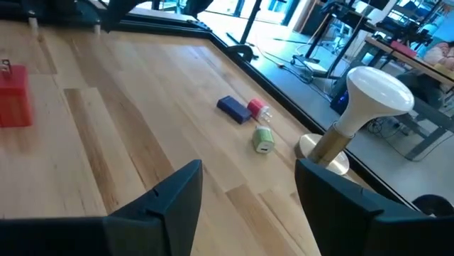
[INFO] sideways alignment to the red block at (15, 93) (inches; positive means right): -10
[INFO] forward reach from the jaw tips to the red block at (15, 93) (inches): 6
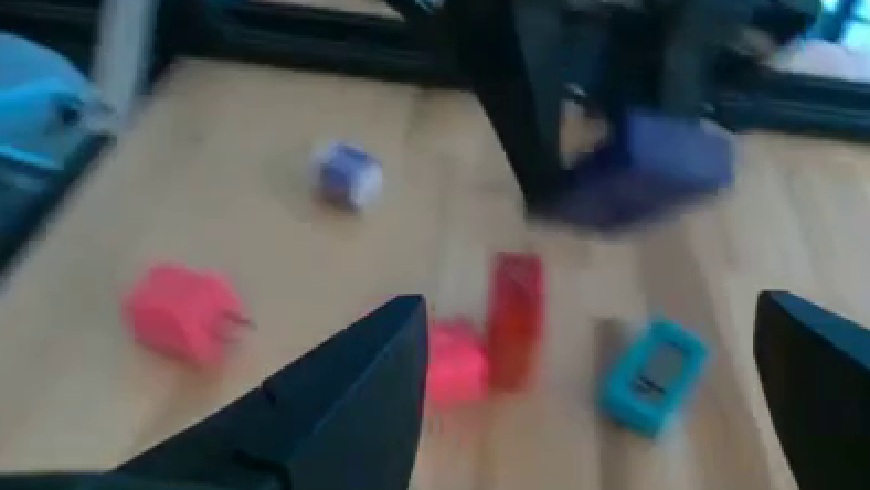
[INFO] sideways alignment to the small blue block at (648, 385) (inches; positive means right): +2
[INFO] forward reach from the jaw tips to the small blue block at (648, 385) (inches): 8
